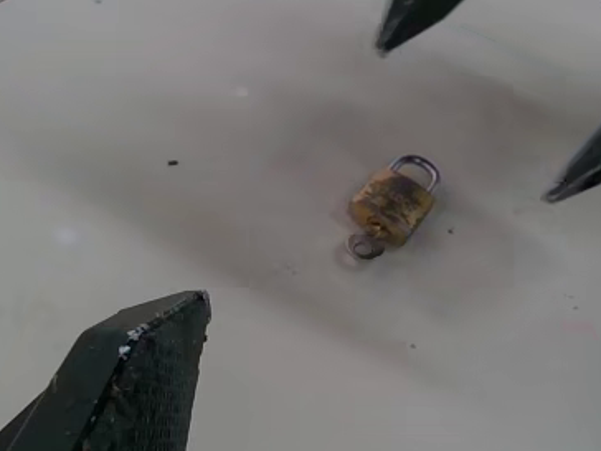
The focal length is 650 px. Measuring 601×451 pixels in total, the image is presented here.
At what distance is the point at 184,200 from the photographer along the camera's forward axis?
214 millimetres

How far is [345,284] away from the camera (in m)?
0.202

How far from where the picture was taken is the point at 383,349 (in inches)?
7.40

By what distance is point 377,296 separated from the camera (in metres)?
0.201

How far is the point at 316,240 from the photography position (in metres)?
0.211

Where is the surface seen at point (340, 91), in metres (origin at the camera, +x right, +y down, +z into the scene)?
(0.016, -0.053, 0.260)

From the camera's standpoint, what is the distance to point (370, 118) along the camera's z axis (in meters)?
0.253

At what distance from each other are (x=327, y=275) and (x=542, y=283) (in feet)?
0.243

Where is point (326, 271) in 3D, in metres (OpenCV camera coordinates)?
(0.008, 0.015, 0.204)

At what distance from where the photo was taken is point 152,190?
8.44 inches

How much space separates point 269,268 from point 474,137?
10.6 centimetres

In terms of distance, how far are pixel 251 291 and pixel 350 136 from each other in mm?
81

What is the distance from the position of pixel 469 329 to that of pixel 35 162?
0.148 meters

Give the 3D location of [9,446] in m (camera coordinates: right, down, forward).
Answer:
(-0.028, 0.022, 0.064)

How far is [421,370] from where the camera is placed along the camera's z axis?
18.5 centimetres

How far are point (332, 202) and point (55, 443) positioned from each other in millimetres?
167

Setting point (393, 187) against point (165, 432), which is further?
point (393, 187)

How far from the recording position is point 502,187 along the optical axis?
0.240 m

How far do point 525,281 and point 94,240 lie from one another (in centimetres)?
13.8

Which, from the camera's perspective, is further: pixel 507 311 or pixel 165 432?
pixel 507 311

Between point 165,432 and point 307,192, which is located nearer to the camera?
point 165,432
